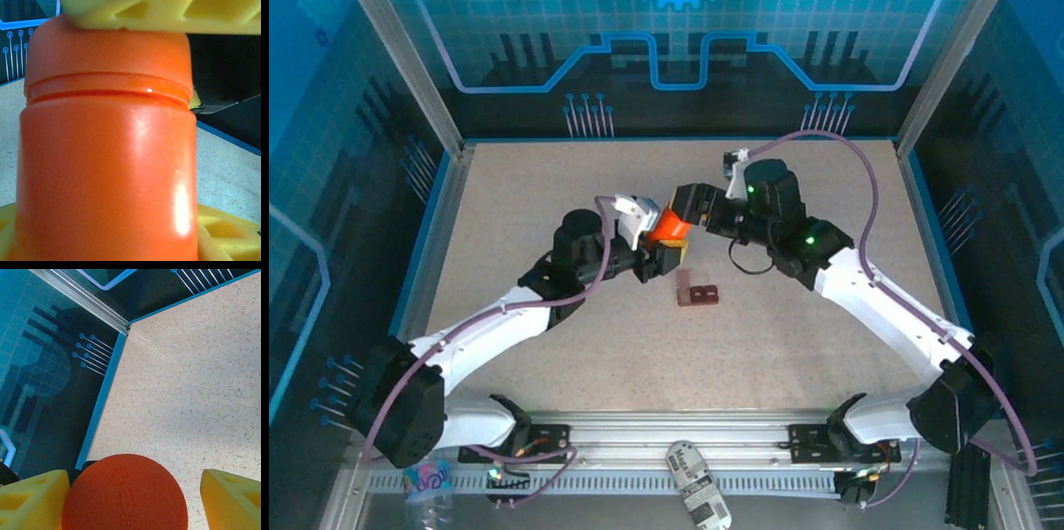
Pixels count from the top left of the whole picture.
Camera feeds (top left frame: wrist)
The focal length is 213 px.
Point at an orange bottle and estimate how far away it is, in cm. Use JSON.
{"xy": [105, 163], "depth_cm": 4.6}
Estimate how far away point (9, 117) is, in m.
0.500
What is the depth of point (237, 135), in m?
0.630
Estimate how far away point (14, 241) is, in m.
0.055
